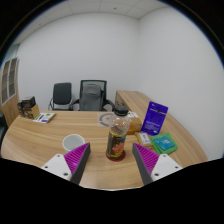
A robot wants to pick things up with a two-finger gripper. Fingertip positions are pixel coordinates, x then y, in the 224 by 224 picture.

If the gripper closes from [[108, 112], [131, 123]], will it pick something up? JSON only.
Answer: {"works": true}

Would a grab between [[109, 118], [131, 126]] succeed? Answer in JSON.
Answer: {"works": false, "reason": "slips"}

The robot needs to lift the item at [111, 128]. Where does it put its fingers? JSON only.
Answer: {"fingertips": [[108, 116], [131, 119]]}

